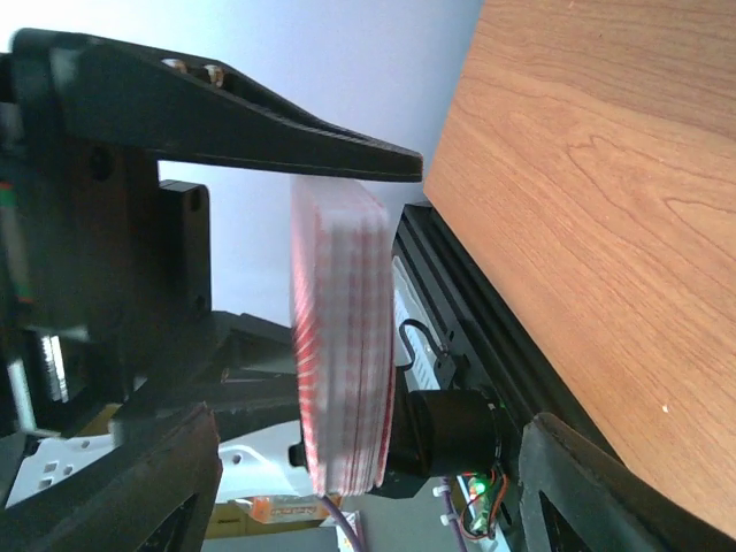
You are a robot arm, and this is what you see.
Tell me the distance from the viewpoint to the spot at (x=598, y=534). Use inches.
Answer:
2.5 inches
What's the distance to the spot at (x=366, y=107) from the camera position in inches?
Answer:
19.6 inches
I'd like to know the distance between the spot at (x=441, y=70) and the spot at (x=365, y=171). Use inches.
Answer:
17.2 inches
I want to know how far the spot at (x=116, y=396) is from the camera. Use inches.
Answer:
4.8 inches
Is the spot at (x=365, y=171) more distant from the camera than 10 inches?
Answer:
no
